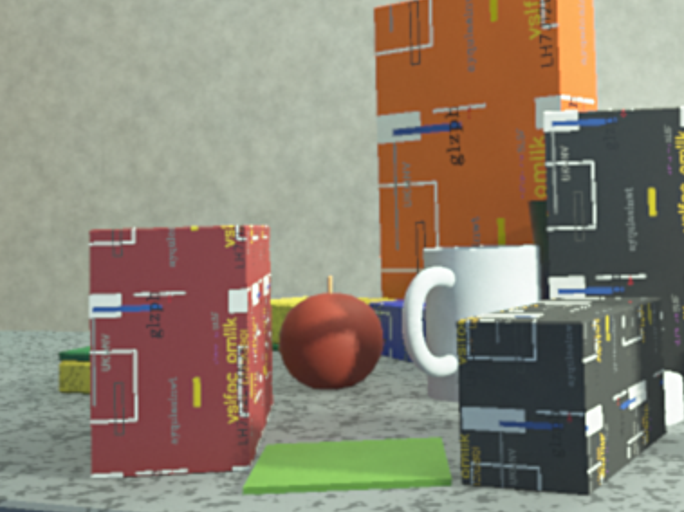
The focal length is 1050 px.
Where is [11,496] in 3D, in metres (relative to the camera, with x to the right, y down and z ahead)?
(-0.123, 0.090, 0.419)

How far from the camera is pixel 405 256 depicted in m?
0.875

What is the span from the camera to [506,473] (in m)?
0.389

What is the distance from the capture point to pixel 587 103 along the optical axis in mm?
798

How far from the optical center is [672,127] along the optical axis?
0.567m

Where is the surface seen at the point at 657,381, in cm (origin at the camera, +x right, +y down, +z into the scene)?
(13.9, 5.5, 45.9)

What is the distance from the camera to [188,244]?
437 millimetres

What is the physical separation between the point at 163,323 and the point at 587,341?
0.172 meters

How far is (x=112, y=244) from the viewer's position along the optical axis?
0.437 m

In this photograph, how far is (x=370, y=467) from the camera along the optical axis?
42.3 centimetres

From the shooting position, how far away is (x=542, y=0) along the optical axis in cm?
77.5

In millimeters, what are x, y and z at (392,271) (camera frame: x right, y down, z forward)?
(43, 13, 885)

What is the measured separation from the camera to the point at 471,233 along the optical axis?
0.828m
